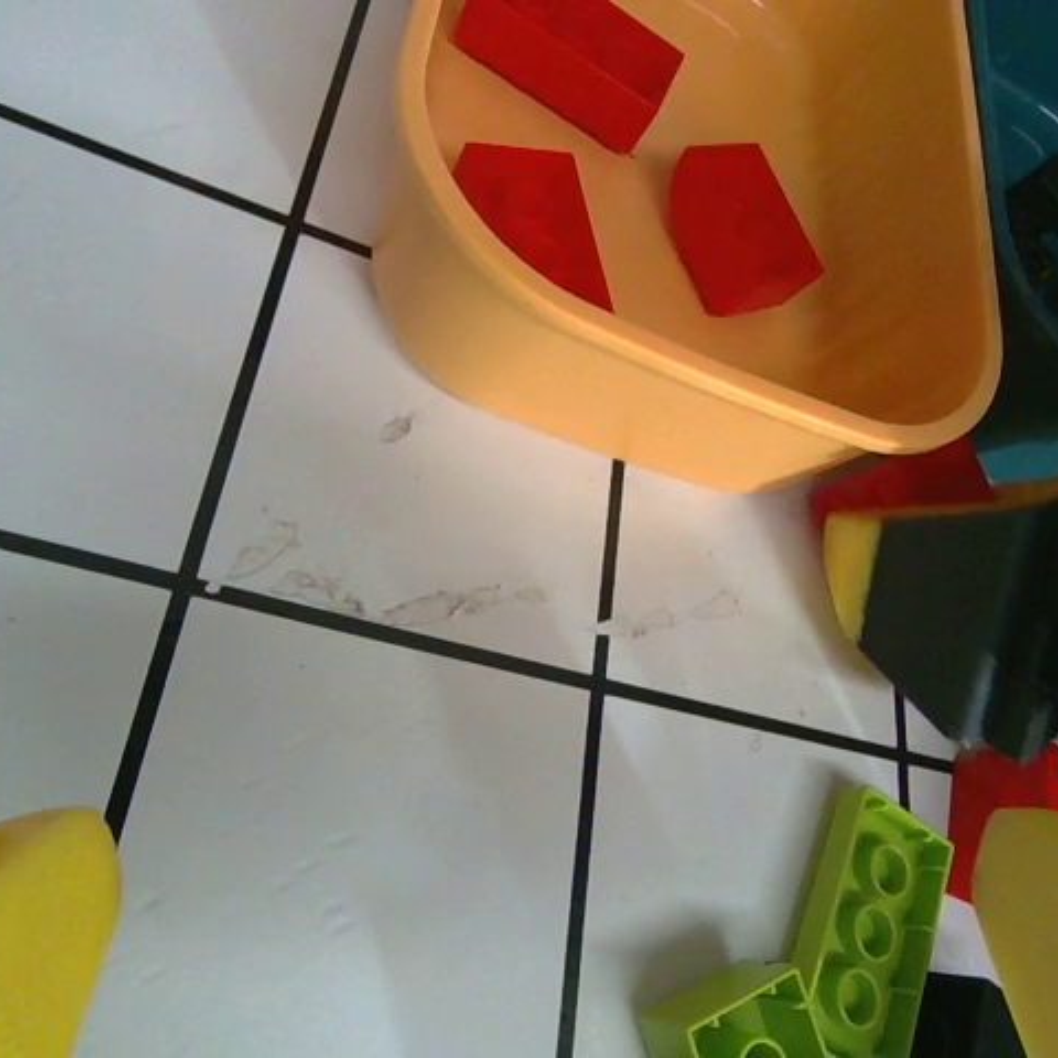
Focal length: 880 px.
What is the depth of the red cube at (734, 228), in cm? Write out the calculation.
True size ≈ 5.3 cm
Endpoints: (694, 148), (773, 306)
Apparent size = sqrt((773 - 694)^2 + (306 - 148)^2) = 177 px
Distance from the camera = focal length * true size / apparent size = 880 * 5.3 / 177 = 26.4 cm
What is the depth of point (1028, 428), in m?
0.263
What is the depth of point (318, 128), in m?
0.238
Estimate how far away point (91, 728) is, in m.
0.168
